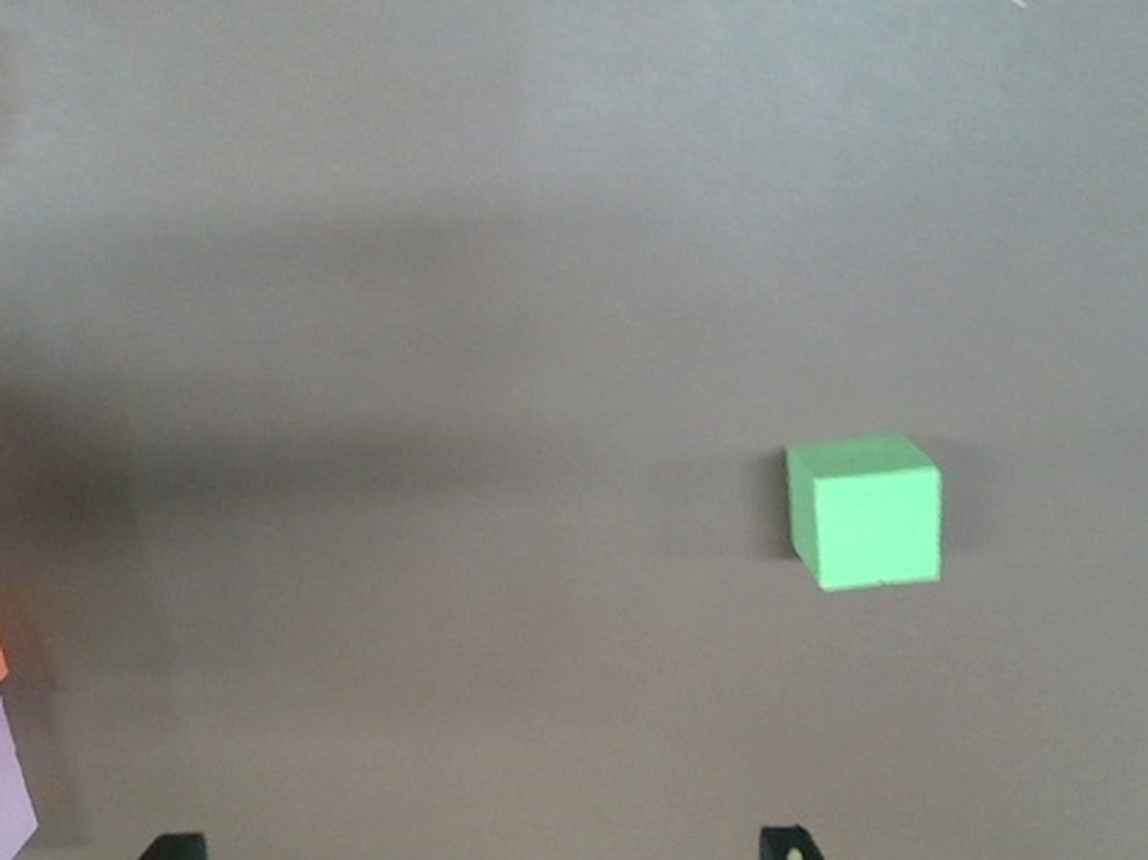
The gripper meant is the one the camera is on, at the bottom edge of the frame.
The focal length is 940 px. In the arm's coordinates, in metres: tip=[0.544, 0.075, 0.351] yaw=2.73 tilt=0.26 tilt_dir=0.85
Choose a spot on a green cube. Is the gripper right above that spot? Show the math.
Green cube: at (864, 491)
Where the gripper would land: (575, 374)
Gap right in the image ≈ 0.141 m
Gap up in the image ≈ -0.044 m
Image right, in the arm's axes = (cos(yaw), sin(yaw)) = (cos(2.73), sin(2.73)) = (-0.916, 0.400)
Image up, in the arm's axes = (-sin(yaw), cos(yaw)) = (-0.400, -0.916)
Move = gap right * image right + gap up * image up = 0.141 * (-0.916, 0.400) + (-0.044) * (-0.400, -0.916) = (-0.112, 0.097) m
New position = tip + move = (0.544, 0.075) + (-0.112, 0.097) = (0.432, 0.172) m
Distance to move = sqrt((-0.112)^2 + 0.097^2) = 0.148 m
Lined up (within 0.02 m)? 0.148 >= 0.02, so no
